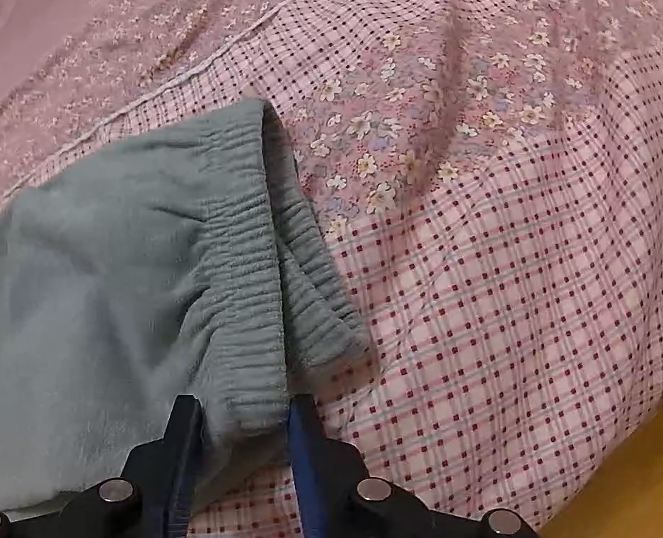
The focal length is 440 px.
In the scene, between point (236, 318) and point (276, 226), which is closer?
point (236, 318)

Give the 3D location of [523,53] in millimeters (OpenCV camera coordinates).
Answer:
(95, -101, 174)

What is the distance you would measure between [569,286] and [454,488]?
3.31 inches

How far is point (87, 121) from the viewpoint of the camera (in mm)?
252

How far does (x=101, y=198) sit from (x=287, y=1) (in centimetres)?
16.8

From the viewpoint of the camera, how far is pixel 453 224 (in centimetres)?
15.7

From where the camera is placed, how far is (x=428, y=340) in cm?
14.4

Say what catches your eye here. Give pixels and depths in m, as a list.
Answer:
- ribbed waistband (244,260): 0.138 m

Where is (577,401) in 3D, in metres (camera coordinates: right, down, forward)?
(0.092, 0.045, 0.134)

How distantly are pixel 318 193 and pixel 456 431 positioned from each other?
0.324ft

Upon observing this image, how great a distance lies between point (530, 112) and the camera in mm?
164

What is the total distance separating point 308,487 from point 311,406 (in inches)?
1.15

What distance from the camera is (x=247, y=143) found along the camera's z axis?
0.156 metres

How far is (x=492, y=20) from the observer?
0.185 m

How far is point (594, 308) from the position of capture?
0.141m

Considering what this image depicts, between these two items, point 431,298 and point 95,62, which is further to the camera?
point 95,62

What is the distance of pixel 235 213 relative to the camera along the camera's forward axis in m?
0.145
